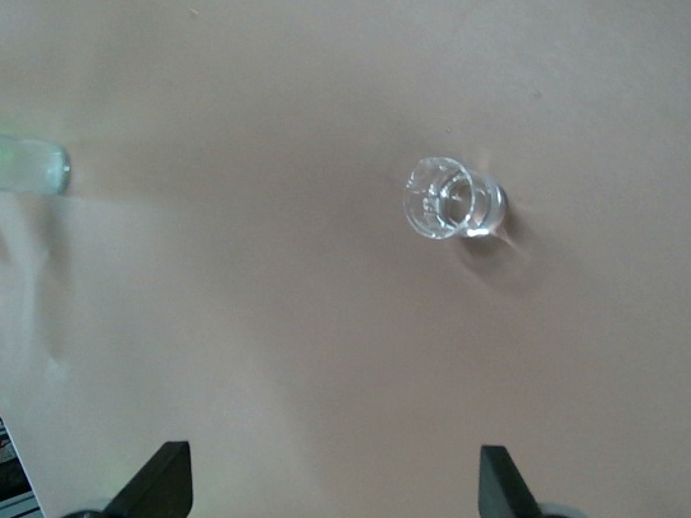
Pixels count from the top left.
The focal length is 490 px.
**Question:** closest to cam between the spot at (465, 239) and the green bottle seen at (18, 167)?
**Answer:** spot at (465, 239)

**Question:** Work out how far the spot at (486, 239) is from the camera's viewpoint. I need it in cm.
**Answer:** 33.3

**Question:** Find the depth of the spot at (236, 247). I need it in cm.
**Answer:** 48.7

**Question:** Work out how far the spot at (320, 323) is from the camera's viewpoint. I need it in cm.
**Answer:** 42.3

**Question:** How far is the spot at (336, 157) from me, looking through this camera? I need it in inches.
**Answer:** 16.2

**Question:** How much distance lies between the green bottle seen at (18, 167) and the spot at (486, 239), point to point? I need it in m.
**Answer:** 0.606

